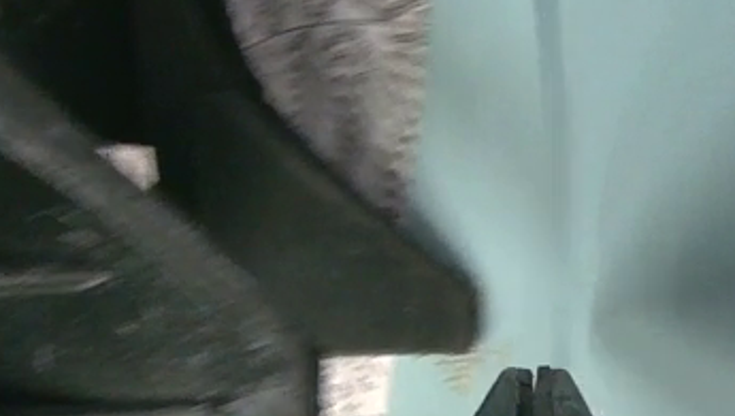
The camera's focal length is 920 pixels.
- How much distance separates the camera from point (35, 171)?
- 0.144 m
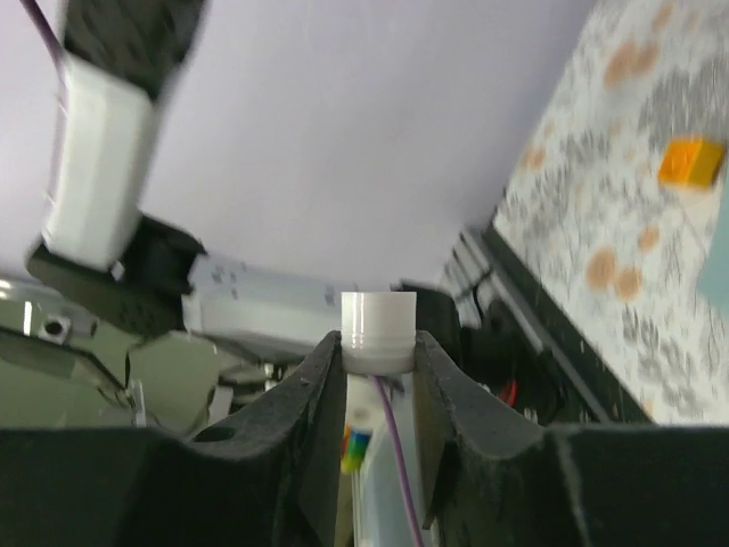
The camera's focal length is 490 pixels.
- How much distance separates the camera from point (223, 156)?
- 0.725 m
